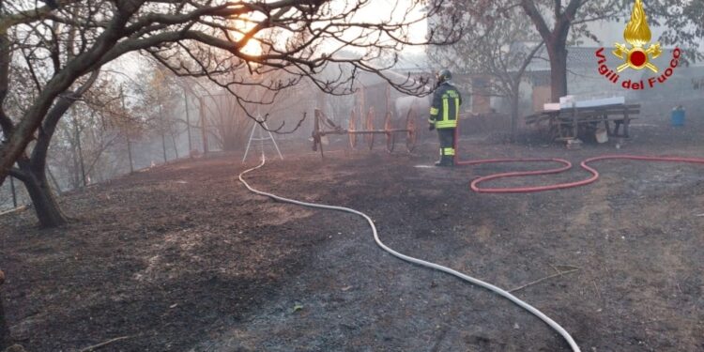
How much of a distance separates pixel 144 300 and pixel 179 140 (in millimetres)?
22738

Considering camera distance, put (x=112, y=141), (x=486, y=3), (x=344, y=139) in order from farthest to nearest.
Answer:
1. (x=344, y=139)
2. (x=112, y=141)
3. (x=486, y=3)

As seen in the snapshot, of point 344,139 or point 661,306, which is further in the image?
point 344,139

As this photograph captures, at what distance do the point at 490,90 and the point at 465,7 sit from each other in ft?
22.3

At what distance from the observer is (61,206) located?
273 inches

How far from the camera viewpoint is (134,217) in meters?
6.07

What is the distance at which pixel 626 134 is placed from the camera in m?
10.4

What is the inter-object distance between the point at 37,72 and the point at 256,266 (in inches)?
181

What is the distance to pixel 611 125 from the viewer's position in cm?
1437

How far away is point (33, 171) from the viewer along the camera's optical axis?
5.36 meters

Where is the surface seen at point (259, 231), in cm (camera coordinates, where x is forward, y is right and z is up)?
(525, -110, -66)

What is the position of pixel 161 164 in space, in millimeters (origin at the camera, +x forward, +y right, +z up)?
(12609, -5412, 321)

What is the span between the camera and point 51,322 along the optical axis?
3184 mm

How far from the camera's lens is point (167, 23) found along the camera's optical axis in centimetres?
254

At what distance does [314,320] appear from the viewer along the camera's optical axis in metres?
3.18

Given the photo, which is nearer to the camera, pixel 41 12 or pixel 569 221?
pixel 41 12

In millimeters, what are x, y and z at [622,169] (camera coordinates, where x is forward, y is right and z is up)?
(7551, 4617, 112)

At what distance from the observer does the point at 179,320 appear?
10.4 ft

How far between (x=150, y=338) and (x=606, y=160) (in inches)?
329

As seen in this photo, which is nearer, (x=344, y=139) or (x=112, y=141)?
(x=112, y=141)

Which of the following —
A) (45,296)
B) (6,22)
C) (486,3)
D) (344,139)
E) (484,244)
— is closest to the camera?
(6,22)

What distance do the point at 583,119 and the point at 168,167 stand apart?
10.5 metres

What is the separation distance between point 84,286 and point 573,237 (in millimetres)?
4721
